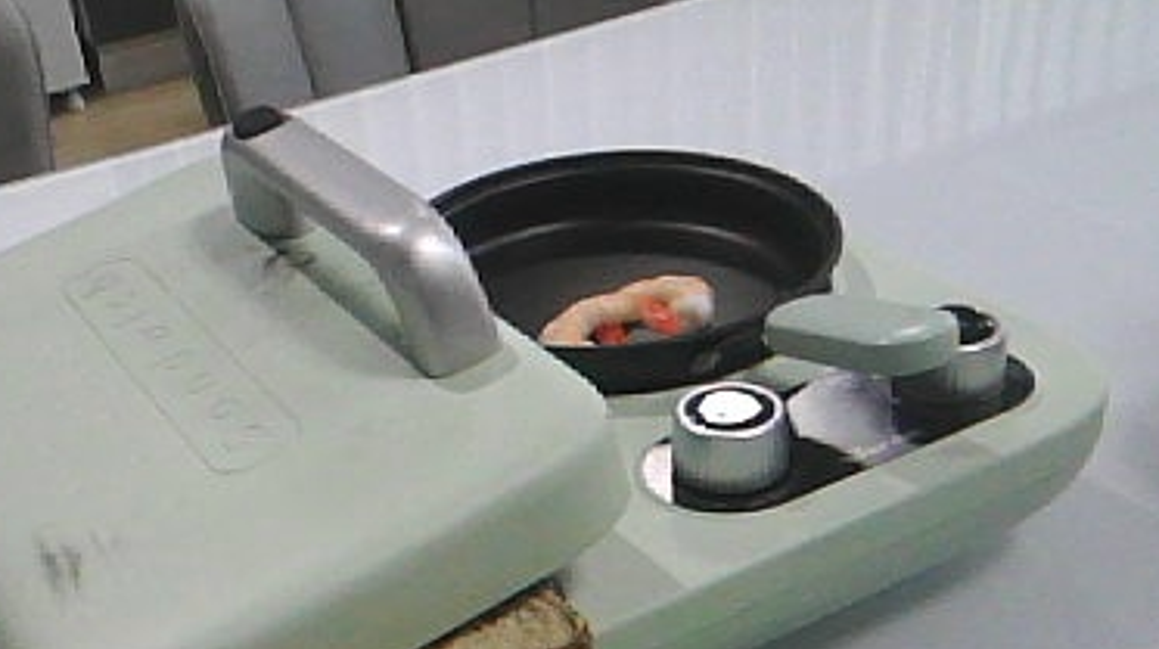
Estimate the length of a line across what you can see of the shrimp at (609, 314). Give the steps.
Physical size ≈ 5.9 cm
Endpoints: (548, 324), (714, 297)
Size in the image = √((714 - 548)² + (324 - 297)²) = 168 px
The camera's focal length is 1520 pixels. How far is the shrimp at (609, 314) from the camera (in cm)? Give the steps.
Depth = focal length × physical size / size in the image = 1520 × 5.9 / 168 = 53.4 cm
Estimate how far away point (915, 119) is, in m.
0.821
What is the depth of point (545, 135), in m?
0.865
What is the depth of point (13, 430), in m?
0.442
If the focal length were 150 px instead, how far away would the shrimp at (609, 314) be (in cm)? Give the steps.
Depth = focal length × physical size / size in the image = 150 × 5.9 / 168 = 5.3 cm
